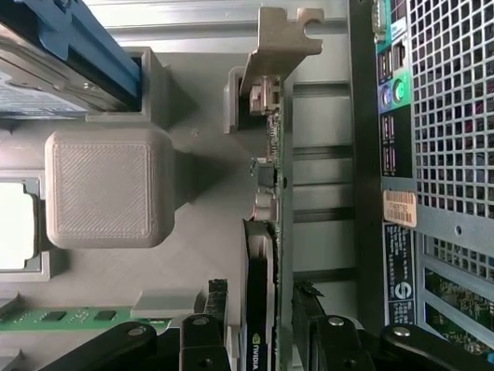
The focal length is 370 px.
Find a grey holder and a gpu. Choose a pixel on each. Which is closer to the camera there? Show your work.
Grey holder: pixel (107, 185), depth ~ 8.6 cm
Gpu: pixel (258, 343), depth ~ 15.4 cm
Comparison: 8.6 < 15.4
Closer: grey holder
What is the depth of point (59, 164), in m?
0.086
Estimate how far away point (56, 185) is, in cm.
8.6
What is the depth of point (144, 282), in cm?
22.7
